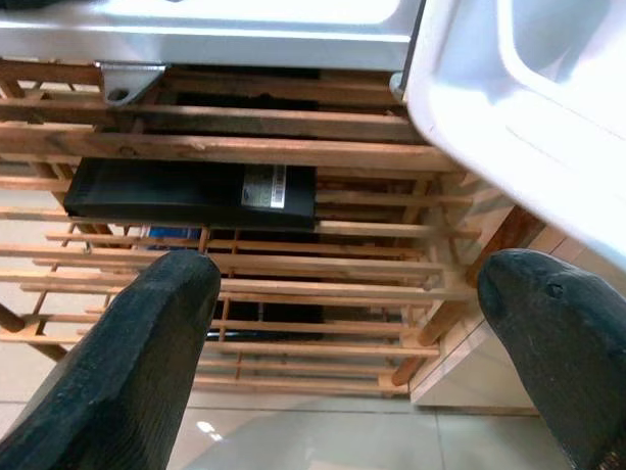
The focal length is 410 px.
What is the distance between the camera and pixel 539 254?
0.086 metres

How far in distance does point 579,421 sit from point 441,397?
2.160ft

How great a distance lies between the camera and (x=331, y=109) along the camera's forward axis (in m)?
0.298

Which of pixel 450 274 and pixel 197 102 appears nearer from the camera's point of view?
pixel 197 102

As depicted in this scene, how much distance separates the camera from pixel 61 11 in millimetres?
244

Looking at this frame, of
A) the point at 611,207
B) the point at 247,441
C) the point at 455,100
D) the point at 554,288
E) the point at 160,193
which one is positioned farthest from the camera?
the point at 247,441

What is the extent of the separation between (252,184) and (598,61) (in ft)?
0.992

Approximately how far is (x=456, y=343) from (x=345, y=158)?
0.359 m

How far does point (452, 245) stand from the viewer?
429mm

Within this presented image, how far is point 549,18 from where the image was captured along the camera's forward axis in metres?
0.128

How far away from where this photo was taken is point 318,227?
413 mm

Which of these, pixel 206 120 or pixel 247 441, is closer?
pixel 206 120

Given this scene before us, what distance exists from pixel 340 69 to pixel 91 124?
167mm

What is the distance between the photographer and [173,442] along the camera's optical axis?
0.255 ft

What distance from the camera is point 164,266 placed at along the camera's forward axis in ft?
0.273

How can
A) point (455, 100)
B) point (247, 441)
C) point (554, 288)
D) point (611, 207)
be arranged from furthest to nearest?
point (247, 441)
point (455, 100)
point (611, 207)
point (554, 288)

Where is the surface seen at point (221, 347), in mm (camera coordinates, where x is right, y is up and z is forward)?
(-132, -162, 593)

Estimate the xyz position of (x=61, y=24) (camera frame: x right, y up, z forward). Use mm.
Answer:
(-150, 126, 244)

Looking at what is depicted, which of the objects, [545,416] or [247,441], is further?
[247,441]

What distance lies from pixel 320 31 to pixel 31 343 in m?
0.623

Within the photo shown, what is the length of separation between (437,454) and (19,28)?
814mm

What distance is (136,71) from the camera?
268 mm

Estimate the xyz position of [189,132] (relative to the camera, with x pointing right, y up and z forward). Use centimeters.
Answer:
(-8.0, 6.7, 26.8)
